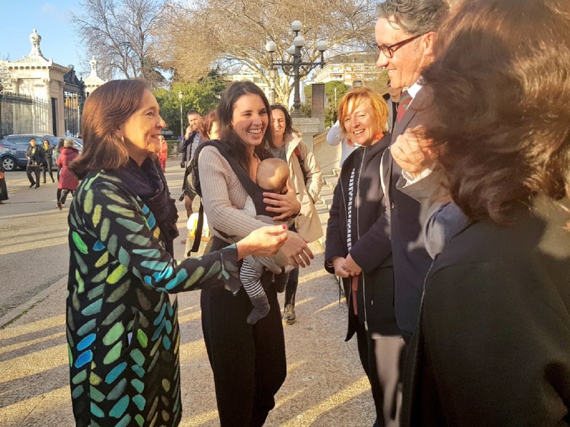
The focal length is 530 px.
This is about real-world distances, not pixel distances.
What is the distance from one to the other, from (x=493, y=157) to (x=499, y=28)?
0.71 ft

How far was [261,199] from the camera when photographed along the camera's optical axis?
2611mm

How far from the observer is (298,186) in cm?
469

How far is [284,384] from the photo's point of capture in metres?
3.85

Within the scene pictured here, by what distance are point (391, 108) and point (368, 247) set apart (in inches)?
54.6

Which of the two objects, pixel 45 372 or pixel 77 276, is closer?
pixel 77 276

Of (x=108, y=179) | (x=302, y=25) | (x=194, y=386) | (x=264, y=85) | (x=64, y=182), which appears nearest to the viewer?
(x=108, y=179)

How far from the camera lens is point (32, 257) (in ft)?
27.0

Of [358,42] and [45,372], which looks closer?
[45,372]

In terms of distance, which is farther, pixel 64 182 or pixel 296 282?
pixel 64 182

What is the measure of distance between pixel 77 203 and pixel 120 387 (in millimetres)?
731

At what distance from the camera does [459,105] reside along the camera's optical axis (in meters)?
0.92

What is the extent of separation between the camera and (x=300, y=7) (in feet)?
96.6

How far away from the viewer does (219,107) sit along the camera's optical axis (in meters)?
2.82

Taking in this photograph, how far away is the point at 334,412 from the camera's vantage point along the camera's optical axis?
3.46m

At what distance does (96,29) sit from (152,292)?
44997 millimetres

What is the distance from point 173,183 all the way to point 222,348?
55.6ft

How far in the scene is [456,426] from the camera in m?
0.97

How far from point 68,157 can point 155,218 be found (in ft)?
38.4

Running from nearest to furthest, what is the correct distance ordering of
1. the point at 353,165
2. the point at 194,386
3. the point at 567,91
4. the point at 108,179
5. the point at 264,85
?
the point at 567,91 < the point at 108,179 < the point at 353,165 < the point at 194,386 < the point at 264,85

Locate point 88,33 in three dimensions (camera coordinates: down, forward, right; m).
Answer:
(-14.43, 41.60, -15.75)

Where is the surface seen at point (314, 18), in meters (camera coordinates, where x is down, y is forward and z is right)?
(-11.16, 29.90, 1.70)

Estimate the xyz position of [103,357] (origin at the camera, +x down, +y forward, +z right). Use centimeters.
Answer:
(55, 201, -70)
